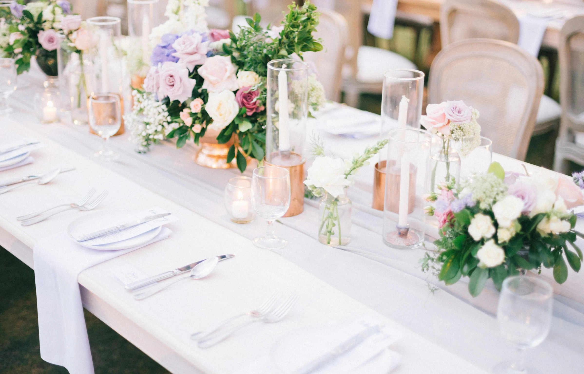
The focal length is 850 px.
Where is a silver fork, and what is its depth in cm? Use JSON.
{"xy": [265, 319], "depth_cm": 148.3}
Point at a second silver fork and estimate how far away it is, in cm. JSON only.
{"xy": [80, 208], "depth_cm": 184.5}
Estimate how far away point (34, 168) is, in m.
2.05
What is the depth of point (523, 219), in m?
1.46
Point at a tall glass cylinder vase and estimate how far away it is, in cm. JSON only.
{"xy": [287, 124], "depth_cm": 183.8}
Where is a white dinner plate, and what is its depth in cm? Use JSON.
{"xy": [104, 222], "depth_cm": 175.4}
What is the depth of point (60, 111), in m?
2.46
